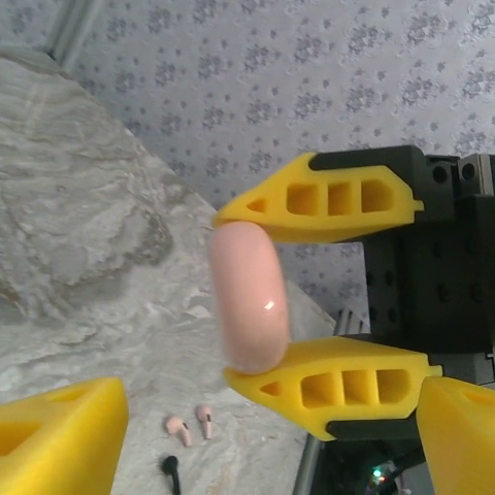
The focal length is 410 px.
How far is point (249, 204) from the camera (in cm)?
13.6
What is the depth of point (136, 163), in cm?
65.2
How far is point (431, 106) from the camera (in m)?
0.608
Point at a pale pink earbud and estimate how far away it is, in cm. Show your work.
Pixel: (174, 425)
Edge pixels: (168, 418), (191, 442)
Apparent size = √((191 - 168)² + (442 - 418)²) = 33 px
Actual size ≈ 3.2 cm
Depth = focal length · actual size / apparent size = 410 · 3.2 / 33 = 39.8 cm
